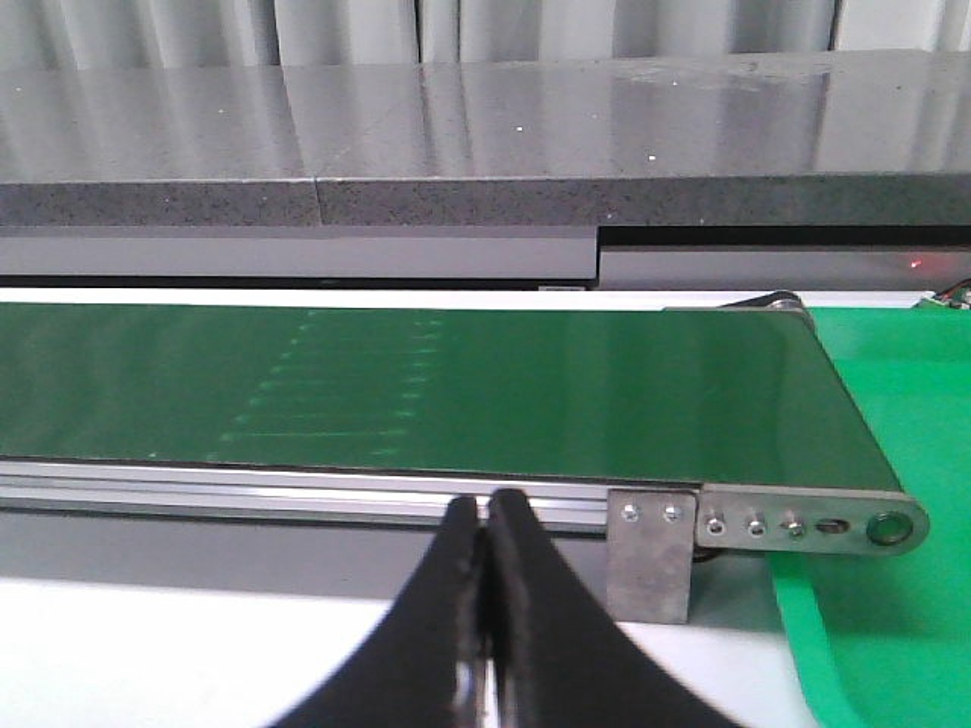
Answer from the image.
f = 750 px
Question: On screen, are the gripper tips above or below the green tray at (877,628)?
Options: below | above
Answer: above

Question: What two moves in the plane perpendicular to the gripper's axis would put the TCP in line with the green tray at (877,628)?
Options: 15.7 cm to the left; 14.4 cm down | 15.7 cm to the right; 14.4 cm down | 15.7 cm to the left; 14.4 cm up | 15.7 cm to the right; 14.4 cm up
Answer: 15.7 cm to the right; 14.4 cm down

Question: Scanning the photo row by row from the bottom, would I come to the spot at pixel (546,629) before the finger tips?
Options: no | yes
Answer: yes

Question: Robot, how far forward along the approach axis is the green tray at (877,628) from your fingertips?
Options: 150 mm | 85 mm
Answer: 150 mm

